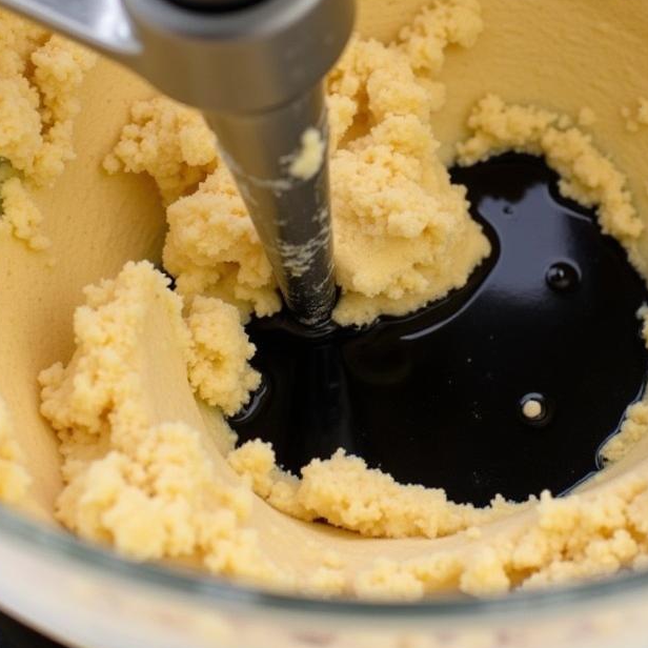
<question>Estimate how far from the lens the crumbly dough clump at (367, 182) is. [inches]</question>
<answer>around 18.6 inches</answer>
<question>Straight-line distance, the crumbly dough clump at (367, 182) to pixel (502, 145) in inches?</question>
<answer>around 2.1 inches</answer>
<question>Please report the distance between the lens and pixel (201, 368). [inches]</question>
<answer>around 18.0 inches</answer>
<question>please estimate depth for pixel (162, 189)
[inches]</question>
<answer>around 18.9 inches</answer>
